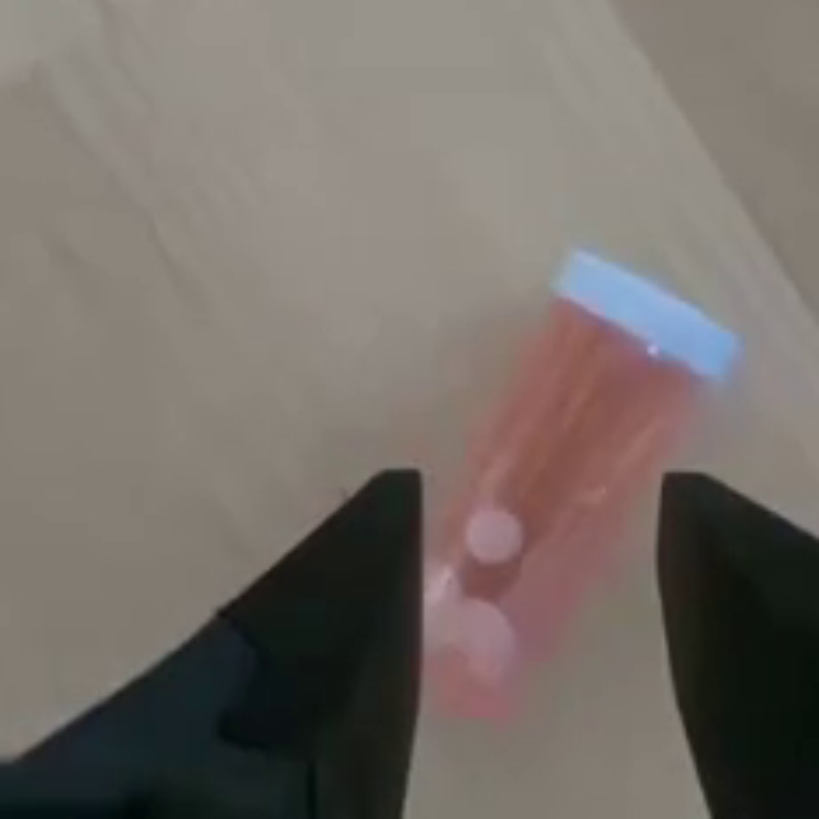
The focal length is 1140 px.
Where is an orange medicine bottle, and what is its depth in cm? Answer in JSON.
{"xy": [572, 439], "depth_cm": 16.7}
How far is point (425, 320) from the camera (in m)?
0.172
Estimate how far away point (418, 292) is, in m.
0.172
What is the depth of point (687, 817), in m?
0.164
